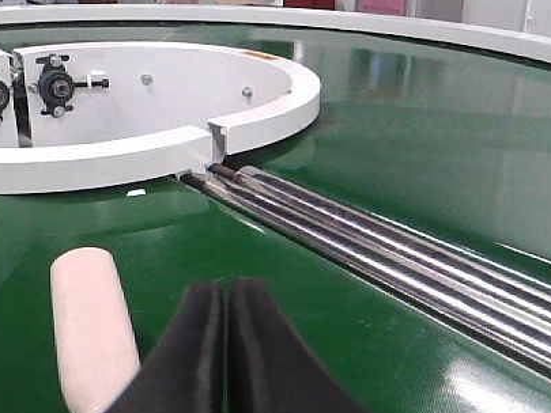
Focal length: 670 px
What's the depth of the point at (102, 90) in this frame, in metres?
Approximately 1.134 metres.
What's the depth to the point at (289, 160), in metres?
The point at (289, 160) sits about 0.737 metres away.
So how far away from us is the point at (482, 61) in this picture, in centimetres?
Roughly 121.2 centimetres.
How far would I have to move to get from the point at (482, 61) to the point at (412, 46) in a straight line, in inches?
About 7.0 inches, straight-line.
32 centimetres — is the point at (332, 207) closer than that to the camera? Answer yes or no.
no
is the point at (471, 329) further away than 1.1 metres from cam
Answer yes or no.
no
